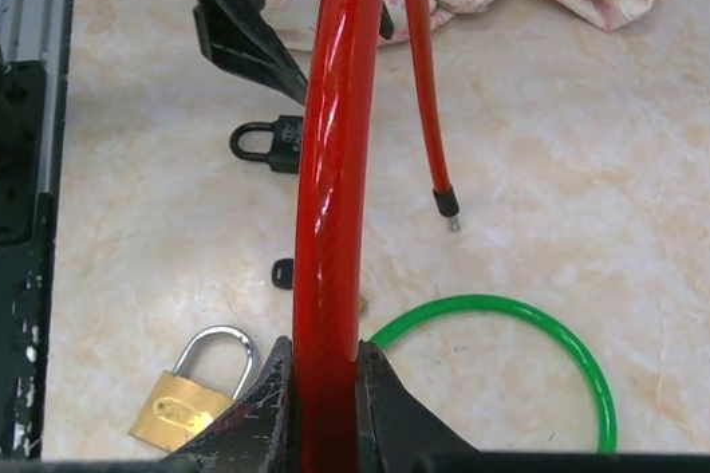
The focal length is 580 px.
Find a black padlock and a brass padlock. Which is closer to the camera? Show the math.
Black padlock: at (281, 158), depth ≈ 49.4 cm
Brass padlock: at (182, 406), depth ≈ 40.5 cm
Comparison: 40.5 < 49.4
Closer to the camera: brass padlock
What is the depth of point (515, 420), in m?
0.425
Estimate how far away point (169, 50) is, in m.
0.576
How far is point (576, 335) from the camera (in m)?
0.455
